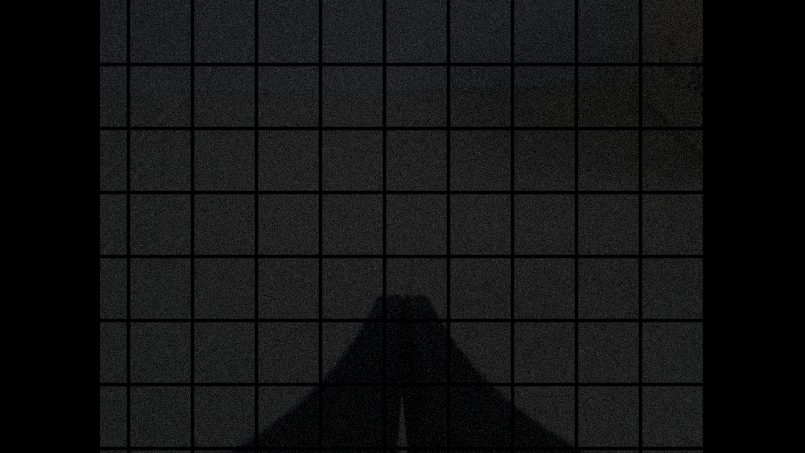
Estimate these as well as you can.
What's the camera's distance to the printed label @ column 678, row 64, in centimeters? 50.7 centimetres.
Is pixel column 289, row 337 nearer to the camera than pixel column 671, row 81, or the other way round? Pixel column 289, row 337.
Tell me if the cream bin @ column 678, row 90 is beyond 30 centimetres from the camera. Yes.
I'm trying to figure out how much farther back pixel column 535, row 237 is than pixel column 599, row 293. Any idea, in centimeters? 5.4 centimetres.
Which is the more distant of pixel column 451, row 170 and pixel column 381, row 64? Pixel column 381, row 64.
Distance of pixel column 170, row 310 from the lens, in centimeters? 35.5 centimetres.
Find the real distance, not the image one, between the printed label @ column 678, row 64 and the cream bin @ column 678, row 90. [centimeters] 2.7 centimetres.
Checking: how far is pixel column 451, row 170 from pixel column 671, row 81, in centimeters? 26.9 centimetres.
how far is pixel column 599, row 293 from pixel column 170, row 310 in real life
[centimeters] 32.2 centimetres.
